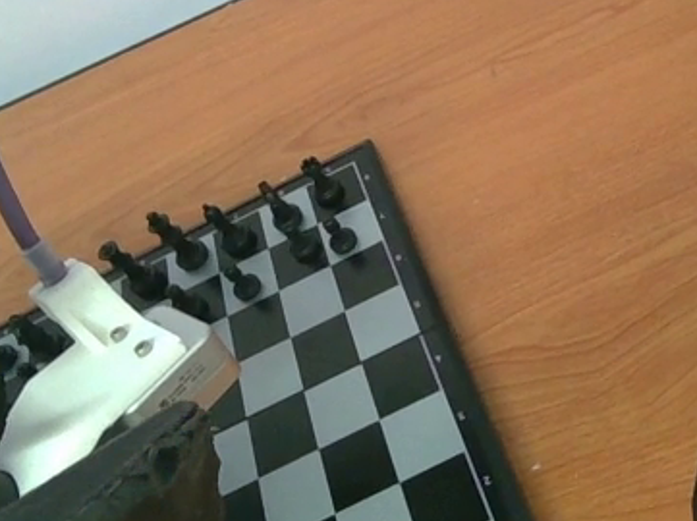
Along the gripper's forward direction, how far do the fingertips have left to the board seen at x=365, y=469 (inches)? 6.7
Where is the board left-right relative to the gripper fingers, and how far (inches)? left: 1.7
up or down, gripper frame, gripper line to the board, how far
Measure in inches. down: 7.7
